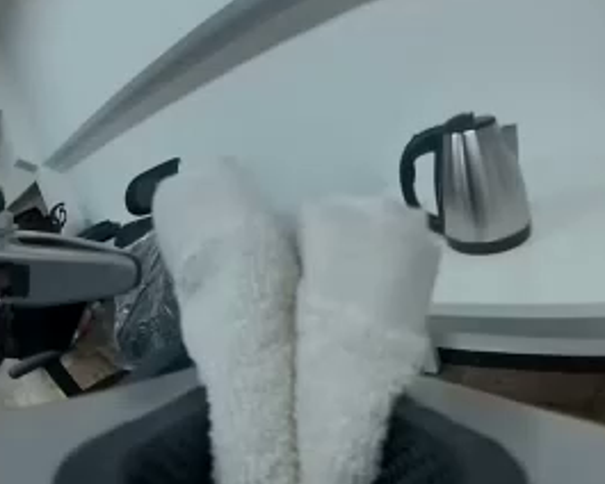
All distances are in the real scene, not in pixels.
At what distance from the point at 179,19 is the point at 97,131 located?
4.520 feet

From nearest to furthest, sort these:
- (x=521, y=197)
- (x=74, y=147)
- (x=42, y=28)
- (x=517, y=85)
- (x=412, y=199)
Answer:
(x=521, y=197) < (x=412, y=199) < (x=517, y=85) < (x=42, y=28) < (x=74, y=147)

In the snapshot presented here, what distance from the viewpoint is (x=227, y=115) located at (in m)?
1.302

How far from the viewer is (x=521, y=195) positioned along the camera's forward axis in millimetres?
507

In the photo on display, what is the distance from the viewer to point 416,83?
33.77 inches

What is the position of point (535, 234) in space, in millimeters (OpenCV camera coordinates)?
(400, -4, 533)

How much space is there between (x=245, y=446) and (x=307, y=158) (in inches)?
46.18

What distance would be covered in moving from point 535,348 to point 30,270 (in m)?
0.577

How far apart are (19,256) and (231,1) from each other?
1.030 m

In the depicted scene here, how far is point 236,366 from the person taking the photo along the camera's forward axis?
0.264 ft

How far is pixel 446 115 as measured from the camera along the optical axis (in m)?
0.861

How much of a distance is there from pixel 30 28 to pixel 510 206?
2.971m

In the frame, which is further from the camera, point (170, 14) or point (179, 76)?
point (179, 76)

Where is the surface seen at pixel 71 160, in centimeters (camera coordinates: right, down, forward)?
(-193.8, -63.1, 251.6)

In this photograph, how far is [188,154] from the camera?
156.6 cm

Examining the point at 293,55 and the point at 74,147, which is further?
the point at 74,147

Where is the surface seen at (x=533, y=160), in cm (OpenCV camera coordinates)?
(60.7, -19.7, 79.3)

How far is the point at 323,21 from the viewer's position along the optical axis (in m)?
0.901

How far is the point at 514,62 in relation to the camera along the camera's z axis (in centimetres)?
69.5

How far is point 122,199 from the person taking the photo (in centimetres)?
223.5

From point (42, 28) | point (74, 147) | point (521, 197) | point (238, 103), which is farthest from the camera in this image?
point (74, 147)

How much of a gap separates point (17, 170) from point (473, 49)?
402.0 centimetres

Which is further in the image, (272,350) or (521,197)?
(521,197)
